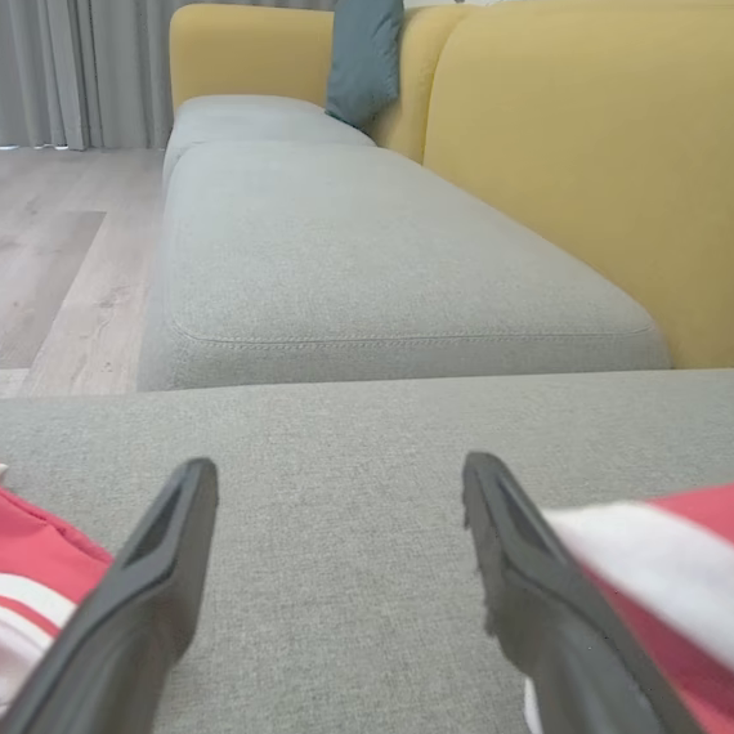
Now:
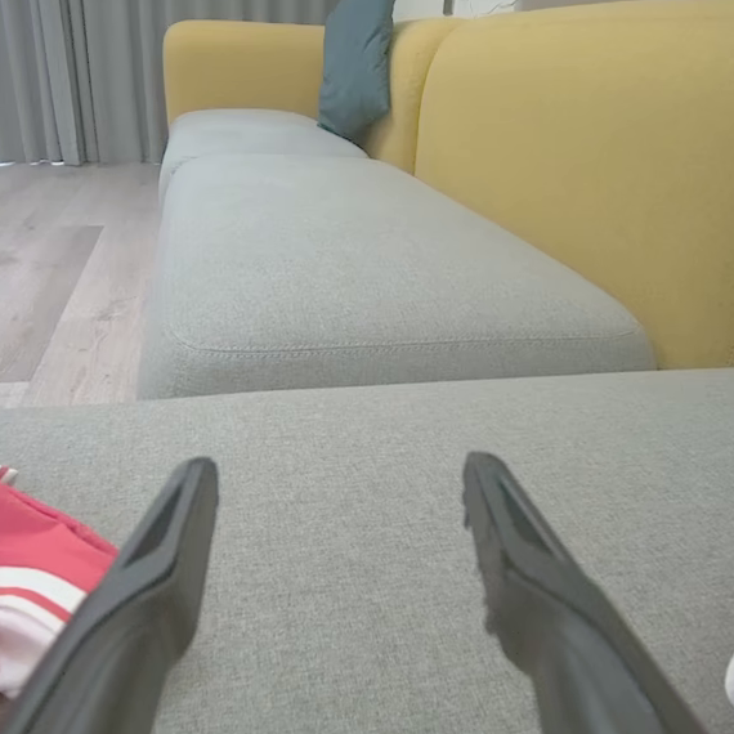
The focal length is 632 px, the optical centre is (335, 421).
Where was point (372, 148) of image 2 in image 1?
[380, 136]
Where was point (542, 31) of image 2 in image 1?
[557, 19]
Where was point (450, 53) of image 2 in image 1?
[461, 40]
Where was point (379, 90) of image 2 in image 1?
[388, 78]
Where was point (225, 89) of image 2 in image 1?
[232, 74]
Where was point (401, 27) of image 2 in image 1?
[411, 13]
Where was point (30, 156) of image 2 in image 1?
[34, 140]
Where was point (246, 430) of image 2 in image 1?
[248, 426]
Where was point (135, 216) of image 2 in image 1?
[139, 202]
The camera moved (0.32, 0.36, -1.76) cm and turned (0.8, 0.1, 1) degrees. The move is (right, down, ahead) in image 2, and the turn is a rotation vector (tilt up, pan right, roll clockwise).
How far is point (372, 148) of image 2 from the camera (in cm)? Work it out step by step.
In image 1: (380, 136)
Lens distortion: small
Corrected for the turn = (380, 136) rotated by (-0.8, -0.1, -1) degrees = (374, 146)
Disparity in x = 374 − 372 = 2 px, too small to triangulate
Estimated depth ≈ 184.7 cm
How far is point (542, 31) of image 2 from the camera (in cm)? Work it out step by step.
In image 1: (557, 19)
Lens distortion: too large to triangulate
Estimated depth ≈ 103.0 cm
